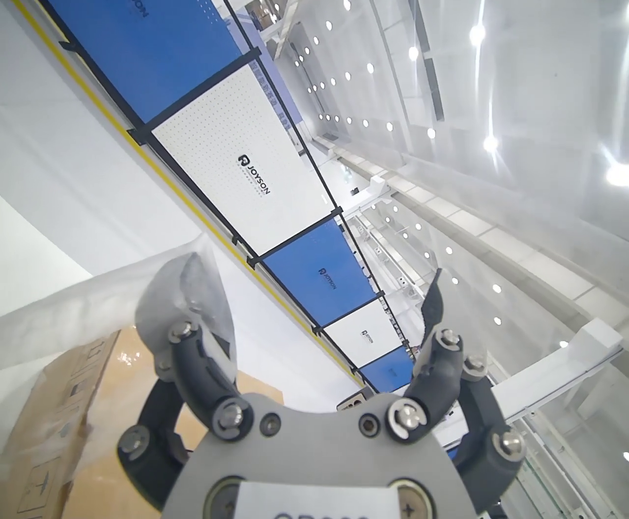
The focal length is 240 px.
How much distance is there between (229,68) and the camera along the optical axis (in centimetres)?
170.4

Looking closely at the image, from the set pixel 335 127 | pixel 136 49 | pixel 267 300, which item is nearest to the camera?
pixel 136 49

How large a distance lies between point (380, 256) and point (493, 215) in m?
2.87

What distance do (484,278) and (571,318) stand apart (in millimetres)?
1797

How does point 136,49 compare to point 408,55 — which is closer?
point 136,49

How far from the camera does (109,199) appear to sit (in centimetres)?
127.3

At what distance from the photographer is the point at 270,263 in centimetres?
268.8

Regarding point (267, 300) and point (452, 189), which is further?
point (452, 189)

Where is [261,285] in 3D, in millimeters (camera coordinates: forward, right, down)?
(2619, -657, 285)

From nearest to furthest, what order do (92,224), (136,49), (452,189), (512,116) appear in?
(92,224)
(136,49)
(512,116)
(452,189)

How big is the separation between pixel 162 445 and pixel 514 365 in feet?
24.08

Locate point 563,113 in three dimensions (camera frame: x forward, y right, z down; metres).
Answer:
(3.169, 3.683, -2.219)

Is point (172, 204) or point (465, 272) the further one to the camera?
point (465, 272)

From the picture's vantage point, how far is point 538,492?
4.52m

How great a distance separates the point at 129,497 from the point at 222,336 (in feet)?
0.59

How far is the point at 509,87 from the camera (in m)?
3.63

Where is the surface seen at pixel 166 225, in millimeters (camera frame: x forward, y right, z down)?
(1625, -1094, -244)

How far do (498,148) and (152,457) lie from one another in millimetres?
6006

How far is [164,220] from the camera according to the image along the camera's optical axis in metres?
1.64

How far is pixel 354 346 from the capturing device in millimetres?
3819

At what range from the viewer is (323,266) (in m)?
2.86

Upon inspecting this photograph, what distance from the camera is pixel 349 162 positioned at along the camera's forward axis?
24.056 ft

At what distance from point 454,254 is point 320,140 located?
5340 millimetres
